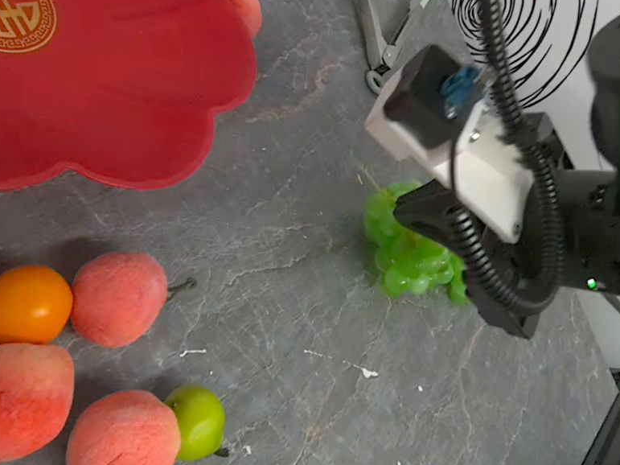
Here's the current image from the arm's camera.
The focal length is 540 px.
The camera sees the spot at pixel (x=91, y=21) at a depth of 33.3 cm.
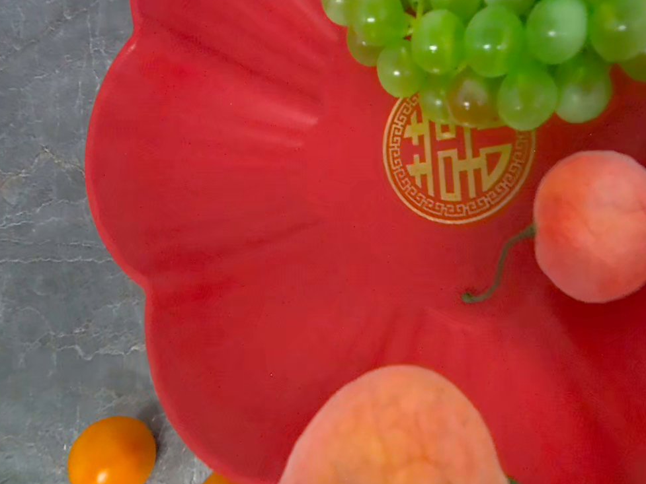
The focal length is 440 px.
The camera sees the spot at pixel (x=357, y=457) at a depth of 6.7 cm.
